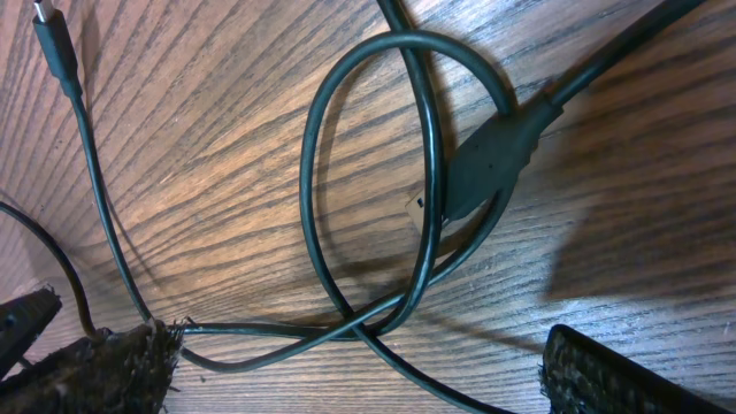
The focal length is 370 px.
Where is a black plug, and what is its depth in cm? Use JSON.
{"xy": [50, 23], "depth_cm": 13.9}
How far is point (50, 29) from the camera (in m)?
0.140
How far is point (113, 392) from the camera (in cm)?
7.1
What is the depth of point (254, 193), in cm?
14.3
